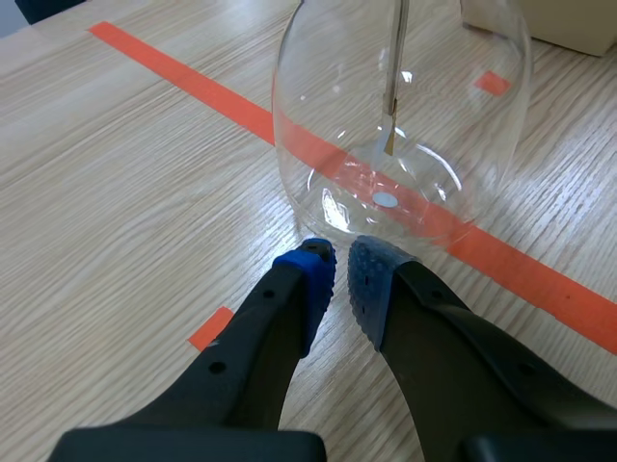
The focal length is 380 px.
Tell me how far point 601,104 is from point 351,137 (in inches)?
5.54

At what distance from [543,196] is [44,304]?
0.771 feet

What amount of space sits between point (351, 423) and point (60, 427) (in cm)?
10.7

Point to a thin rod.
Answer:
(394, 78)

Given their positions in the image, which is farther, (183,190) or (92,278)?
(183,190)

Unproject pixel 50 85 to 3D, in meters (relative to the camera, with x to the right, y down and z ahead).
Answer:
(-0.198, -0.117, 0.284)

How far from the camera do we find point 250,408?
0.064 m

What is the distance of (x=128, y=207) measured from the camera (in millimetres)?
200

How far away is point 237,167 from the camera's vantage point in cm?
20.9

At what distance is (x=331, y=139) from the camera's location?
213 mm

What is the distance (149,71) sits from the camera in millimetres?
280

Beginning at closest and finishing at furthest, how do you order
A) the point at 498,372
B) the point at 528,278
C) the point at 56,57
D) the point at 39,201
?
the point at 498,372, the point at 528,278, the point at 39,201, the point at 56,57

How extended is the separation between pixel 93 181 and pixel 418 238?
0.596ft

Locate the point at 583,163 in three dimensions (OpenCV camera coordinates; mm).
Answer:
(135, -38, 186)

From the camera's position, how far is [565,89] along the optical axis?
8.67 inches

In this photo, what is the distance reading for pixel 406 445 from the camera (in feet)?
0.405

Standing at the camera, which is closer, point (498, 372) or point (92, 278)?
point (498, 372)

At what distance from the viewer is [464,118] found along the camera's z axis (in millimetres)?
213
